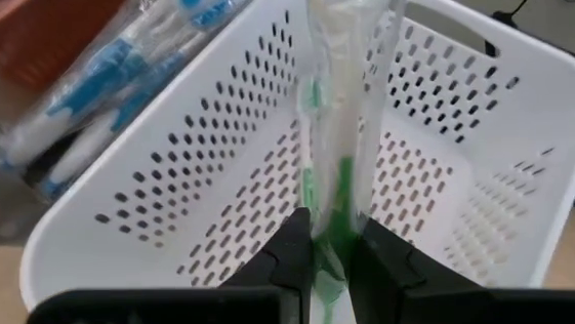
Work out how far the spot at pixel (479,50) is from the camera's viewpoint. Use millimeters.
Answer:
The spot at pixel (479,50) sits about 158 mm away.
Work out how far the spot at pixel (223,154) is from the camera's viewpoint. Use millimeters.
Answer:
The spot at pixel (223,154) sits about 194 mm away.
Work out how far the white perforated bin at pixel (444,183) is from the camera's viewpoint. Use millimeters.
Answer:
The white perforated bin at pixel (444,183) sits about 204 mm away.
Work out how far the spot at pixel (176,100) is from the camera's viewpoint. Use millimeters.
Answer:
The spot at pixel (176,100) sits about 139 mm away.
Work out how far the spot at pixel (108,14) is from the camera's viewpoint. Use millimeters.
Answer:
The spot at pixel (108,14) sits about 240 mm away.
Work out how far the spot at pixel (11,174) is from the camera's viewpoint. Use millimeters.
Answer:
The spot at pixel (11,174) sits about 195 mm away.
